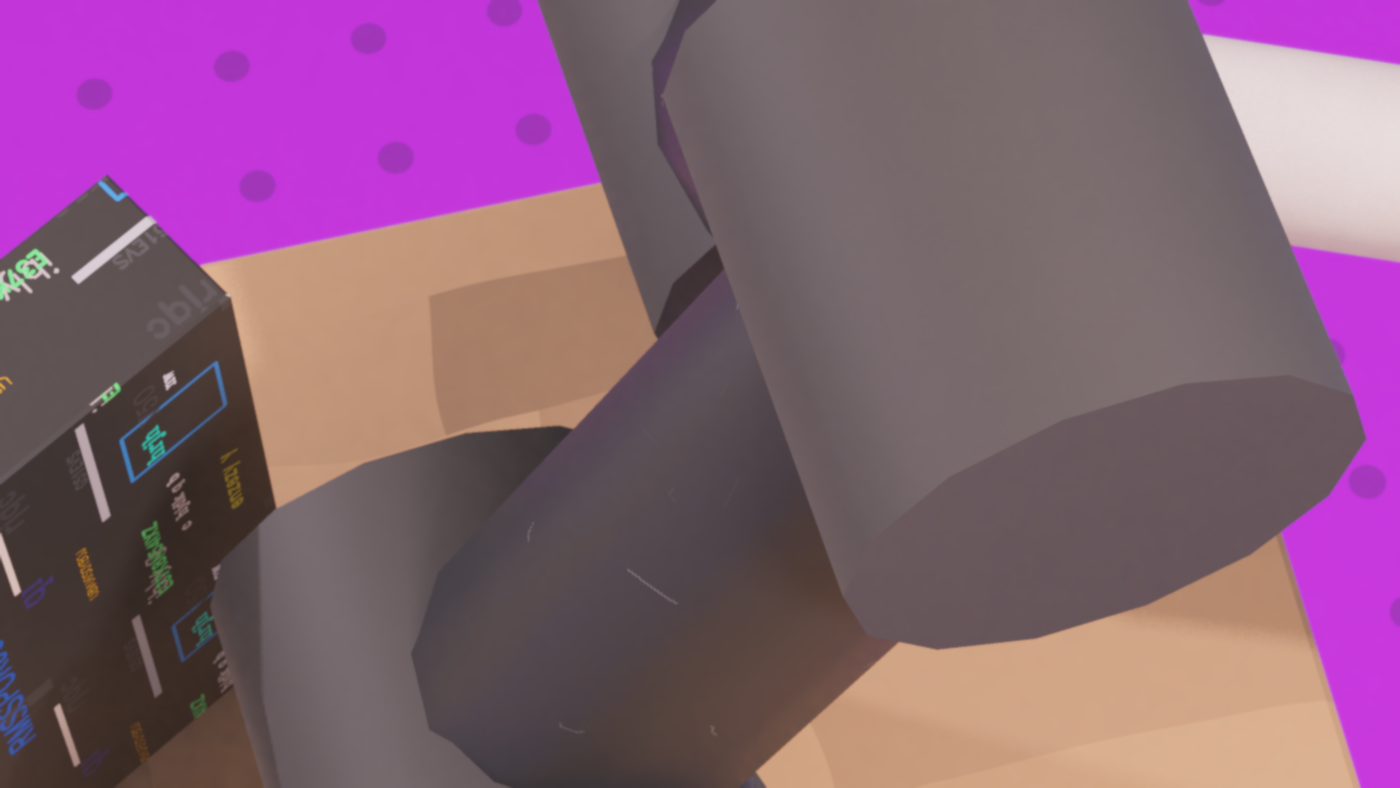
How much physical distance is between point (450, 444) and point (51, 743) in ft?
0.500

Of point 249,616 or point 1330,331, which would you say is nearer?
point 249,616

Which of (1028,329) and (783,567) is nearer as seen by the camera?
(1028,329)

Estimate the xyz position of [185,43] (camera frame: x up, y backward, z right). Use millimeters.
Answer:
(142, -1939, -209)

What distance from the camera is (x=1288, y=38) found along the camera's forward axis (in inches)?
76.21

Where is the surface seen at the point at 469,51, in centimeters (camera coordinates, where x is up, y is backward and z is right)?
(13.9, -193.7, -9.3)

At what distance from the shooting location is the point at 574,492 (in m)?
0.862

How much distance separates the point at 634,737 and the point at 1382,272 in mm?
1060

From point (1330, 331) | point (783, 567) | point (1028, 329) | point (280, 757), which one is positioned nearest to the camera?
point (1028, 329)

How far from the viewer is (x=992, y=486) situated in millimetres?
768

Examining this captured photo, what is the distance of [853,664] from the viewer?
0.862 m

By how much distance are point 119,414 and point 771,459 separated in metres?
0.173

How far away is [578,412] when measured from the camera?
111.2cm

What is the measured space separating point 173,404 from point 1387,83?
25.8cm

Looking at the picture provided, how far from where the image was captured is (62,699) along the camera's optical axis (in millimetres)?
1015

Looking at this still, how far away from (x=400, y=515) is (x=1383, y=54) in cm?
108.0

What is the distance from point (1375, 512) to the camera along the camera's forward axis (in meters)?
1.845

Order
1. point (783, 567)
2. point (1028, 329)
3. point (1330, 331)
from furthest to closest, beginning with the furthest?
1. point (1330, 331)
2. point (783, 567)
3. point (1028, 329)

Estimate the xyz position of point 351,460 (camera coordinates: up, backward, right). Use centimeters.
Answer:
(-1.5, -110.7, -8.1)

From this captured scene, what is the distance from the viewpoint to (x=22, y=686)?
3.264 ft

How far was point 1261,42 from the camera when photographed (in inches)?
76.19

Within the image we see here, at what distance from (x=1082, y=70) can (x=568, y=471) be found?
0.138 m
